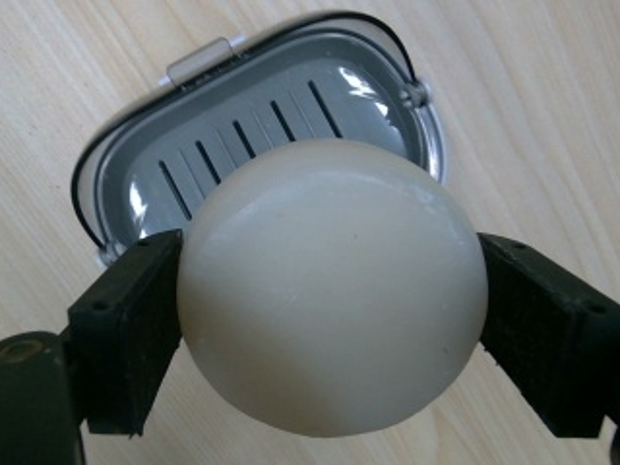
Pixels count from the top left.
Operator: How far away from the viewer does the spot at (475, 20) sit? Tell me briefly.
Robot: About 19.6 cm.
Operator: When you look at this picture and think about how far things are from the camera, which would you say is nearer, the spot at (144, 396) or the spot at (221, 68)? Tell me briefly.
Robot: That's the spot at (144, 396).
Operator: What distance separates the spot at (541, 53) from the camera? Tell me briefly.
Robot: The spot at (541, 53) sits about 20.2 cm away.
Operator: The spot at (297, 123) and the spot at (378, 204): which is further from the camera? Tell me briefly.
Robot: Probably the spot at (297, 123).
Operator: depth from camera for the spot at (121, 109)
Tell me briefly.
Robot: I'd estimate 18.3 cm.
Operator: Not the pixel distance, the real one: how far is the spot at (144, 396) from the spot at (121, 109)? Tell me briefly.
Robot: My estimate is 15.1 cm.
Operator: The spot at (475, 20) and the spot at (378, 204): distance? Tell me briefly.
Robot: They're about 16.4 cm apart.
